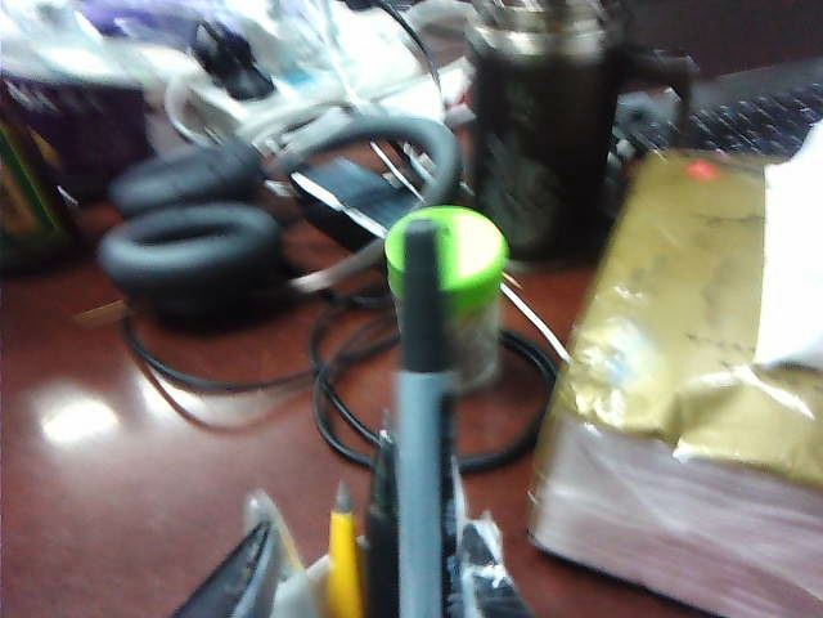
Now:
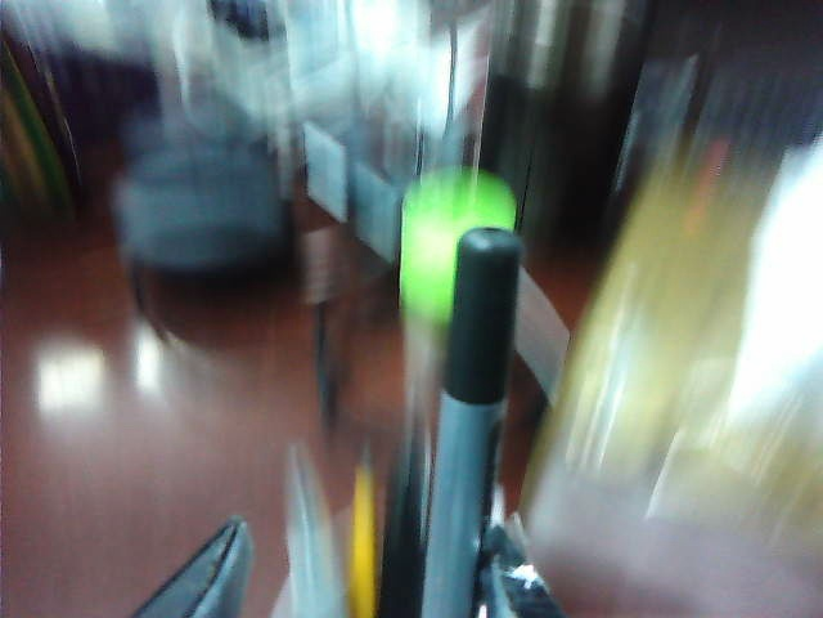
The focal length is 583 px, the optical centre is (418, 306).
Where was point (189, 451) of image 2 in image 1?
[186, 494]
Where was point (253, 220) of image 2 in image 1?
[241, 253]
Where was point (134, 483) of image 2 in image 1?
[130, 531]
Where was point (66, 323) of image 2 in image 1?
[60, 371]
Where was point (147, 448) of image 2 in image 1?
[143, 494]
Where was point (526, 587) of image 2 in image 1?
on the gripper
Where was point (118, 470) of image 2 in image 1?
[115, 519]
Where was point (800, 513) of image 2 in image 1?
out of view
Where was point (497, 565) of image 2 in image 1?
on the gripper
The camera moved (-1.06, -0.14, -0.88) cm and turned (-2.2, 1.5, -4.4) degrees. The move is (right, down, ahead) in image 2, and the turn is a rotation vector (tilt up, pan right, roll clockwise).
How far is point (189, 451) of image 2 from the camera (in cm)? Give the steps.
In image 1: (186, 494)
Lens distortion: small
Without the rotation = (186, 494) rotated by (2.2, -1.5, 4.4) degrees = (158, 453)
Parallax in x = 158 - 189 = -31 px
Pixels from centre = 158 - 418 = -260 px
Depth = (focal length * move right - pixels from centre * move ahead) / parallax = (583 * (-1.06) - (-260) * (-0.88)) / (-31) = (-617.98 - 228.8) / (-31) = -846.78 / (-31) = 27.3 cm
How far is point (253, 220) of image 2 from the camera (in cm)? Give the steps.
In image 1: (241, 253)
Lens distortion: small
Without the rotation = (241, 253) rotated by (2.2, -1.5, 4.4) degrees = (229, 216)
Parallax in x = 229 - 253 = -24 px
Pixels from centre = 229 - 418 = -189 px
Depth = (focal length * move right - pixels from centre * move ahead) / parallax = (583 * (-1.06) - (-189) * (-0.88)) / (-24) = (-617.98 - 166.32) / (-24) = -784.3 / (-24) = 32.7 cm
